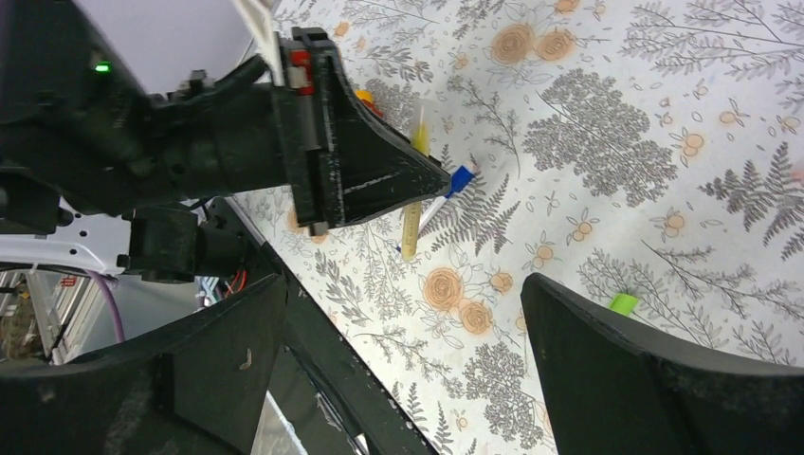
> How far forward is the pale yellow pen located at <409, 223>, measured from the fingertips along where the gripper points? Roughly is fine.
Roughly 12 centimetres.
